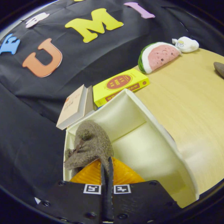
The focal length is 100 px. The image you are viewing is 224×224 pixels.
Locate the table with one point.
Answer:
[204, 124]

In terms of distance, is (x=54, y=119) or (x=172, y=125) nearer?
(x=172, y=125)

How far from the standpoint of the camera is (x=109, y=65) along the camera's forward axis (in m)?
0.687

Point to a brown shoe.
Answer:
(90, 144)

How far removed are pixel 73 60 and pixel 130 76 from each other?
0.455 metres

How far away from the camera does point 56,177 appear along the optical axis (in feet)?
2.014

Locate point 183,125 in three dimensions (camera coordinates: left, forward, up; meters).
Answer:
(-0.211, 0.240, -0.045)

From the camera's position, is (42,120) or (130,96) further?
(42,120)

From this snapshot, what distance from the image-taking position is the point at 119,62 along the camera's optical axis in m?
0.684

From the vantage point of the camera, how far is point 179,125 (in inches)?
9.78

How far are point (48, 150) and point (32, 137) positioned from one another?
0.662 ft

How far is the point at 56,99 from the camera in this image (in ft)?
2.537

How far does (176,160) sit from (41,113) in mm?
1049

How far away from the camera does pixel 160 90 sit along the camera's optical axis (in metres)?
0.385

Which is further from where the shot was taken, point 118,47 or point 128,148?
point 118,47

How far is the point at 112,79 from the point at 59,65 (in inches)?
17.81

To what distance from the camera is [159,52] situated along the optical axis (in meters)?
0.389

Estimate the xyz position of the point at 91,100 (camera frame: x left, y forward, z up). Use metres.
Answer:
(0.101, 0.489, 0.065)

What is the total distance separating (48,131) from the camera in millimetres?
794

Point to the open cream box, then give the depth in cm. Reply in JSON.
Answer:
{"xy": [157, 124], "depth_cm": 13.1}

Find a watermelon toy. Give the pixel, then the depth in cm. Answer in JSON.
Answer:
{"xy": [159, 55], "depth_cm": 39.7}
